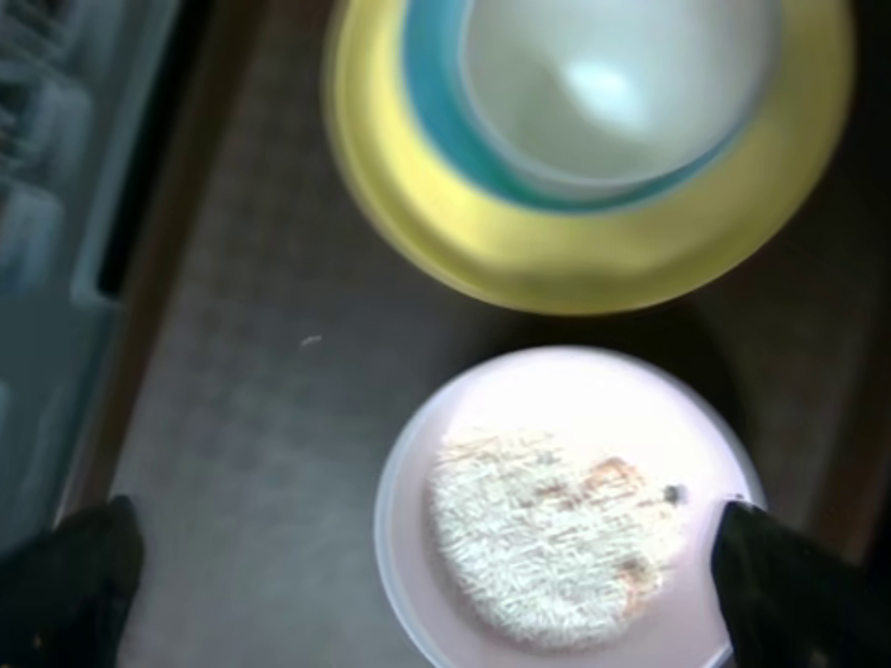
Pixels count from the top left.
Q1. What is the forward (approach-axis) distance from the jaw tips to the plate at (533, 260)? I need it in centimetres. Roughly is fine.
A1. 15

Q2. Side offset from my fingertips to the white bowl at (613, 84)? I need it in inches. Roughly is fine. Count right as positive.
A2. +2

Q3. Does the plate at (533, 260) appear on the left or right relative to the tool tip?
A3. right

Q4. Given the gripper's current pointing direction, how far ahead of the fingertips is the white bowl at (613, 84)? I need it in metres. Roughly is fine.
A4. 0.10

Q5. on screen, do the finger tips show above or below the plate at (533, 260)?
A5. below

